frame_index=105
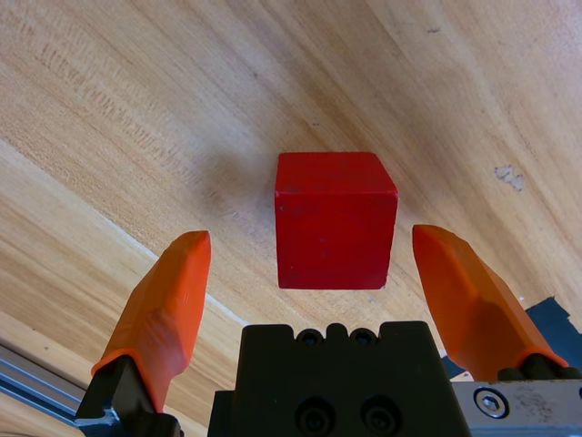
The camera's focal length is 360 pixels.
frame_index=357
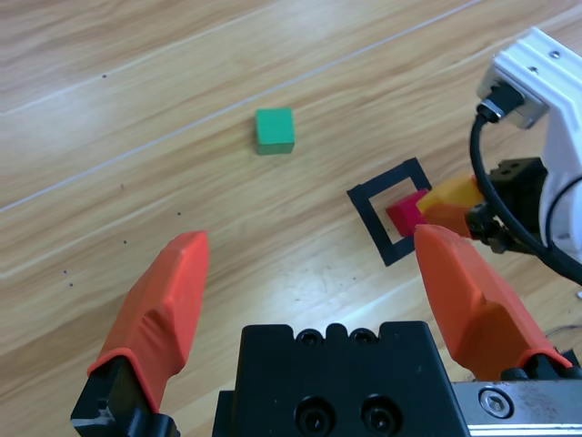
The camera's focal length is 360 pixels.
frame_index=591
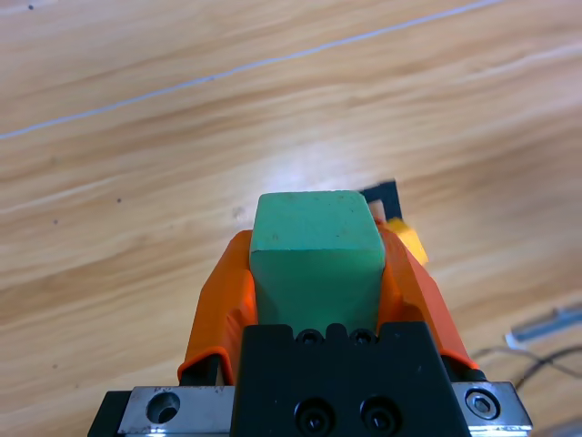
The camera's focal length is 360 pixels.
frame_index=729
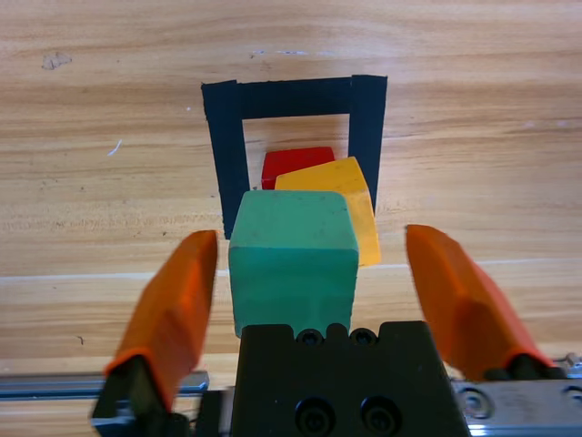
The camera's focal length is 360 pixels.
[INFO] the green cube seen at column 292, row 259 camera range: 4.3 inches
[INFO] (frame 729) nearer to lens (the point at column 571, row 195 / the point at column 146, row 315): the point at column 146, row 315
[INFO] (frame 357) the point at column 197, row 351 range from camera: 15.5 inches
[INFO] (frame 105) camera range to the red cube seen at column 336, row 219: 4.6 inches
